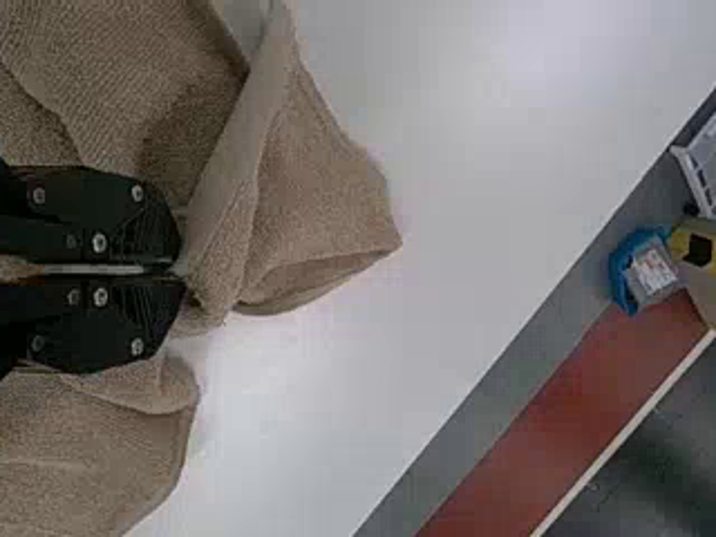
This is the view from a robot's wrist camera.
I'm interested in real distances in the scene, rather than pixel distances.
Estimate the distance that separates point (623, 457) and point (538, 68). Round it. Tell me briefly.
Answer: Straight-line distance, point (623, 457) to point (538, 68): 288 centimeters.
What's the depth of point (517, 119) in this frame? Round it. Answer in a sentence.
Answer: Point (517, 119) sits 35 centimeters from the camera.
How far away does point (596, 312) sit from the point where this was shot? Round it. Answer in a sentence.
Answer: The scene depth at point (596, 312) is 195 centimeters.
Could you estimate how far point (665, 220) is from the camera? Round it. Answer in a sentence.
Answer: The depth of point (665, 220) is 191 centimeters.
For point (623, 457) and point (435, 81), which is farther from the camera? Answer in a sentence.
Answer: Between point (623, 457) and point (435, 81), the object deeper in the scene is point (623, 457).
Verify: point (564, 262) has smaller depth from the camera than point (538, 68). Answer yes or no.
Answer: no
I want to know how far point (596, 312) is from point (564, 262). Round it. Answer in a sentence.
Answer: The segment joining point (596, 312) and point (564, 262) has a length of 170 centimeters.
